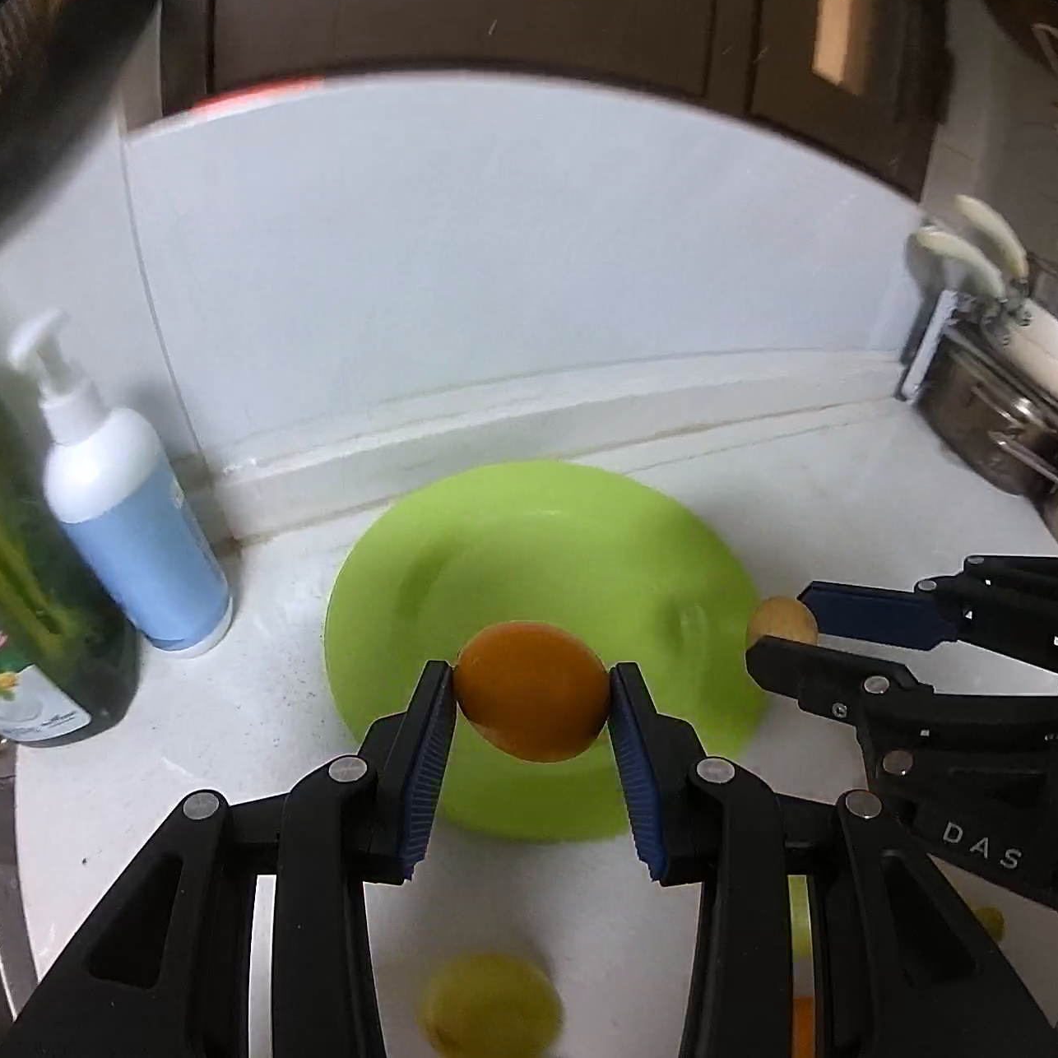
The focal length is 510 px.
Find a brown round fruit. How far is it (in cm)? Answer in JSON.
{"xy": [529, 684], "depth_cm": 10.5}
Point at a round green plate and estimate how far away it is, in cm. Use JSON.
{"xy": [588, 550], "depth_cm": 28.4}
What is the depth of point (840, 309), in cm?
37.7
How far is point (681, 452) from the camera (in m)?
0.367
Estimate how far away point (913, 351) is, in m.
0.460
